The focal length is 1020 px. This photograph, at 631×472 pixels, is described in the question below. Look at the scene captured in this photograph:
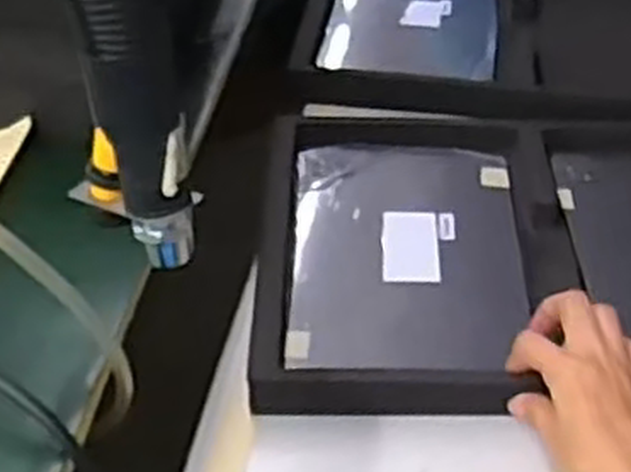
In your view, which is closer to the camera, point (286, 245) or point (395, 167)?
point (286, 245)

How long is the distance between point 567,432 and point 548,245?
220 mm

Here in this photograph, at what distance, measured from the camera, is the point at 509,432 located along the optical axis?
2.072 feet

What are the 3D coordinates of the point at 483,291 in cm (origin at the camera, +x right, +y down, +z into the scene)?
(12.0, 3.9, 71.5)

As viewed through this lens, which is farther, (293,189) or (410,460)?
(293,189)

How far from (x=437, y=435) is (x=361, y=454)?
49mm

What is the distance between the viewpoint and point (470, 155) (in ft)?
2.741

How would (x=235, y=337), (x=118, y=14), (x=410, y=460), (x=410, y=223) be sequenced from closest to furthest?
(x=118, y=14), (x=410, y=460), (x=235, y=337), (x=410, y=223)

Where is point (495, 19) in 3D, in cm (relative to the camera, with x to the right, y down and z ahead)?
(18.4, -22.2, 102.0)

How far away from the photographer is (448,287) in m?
0.720

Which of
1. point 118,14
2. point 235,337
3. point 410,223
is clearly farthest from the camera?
point 410,223

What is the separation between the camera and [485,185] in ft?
2.659

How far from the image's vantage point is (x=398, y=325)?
692 mm

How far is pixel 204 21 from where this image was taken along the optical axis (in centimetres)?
78.3

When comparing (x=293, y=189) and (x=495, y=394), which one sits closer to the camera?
(x=495, y=394)

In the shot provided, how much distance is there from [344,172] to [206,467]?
280 millimetres

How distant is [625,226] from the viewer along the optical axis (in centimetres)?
76.9

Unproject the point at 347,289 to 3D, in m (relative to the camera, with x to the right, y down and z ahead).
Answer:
(0.023, 0.038, 0.718)

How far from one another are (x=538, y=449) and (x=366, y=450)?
10.6cm

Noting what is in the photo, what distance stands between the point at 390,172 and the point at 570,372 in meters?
0.286

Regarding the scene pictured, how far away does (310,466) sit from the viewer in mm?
625

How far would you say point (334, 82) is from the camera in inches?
35.57

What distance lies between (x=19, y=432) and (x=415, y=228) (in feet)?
1.130
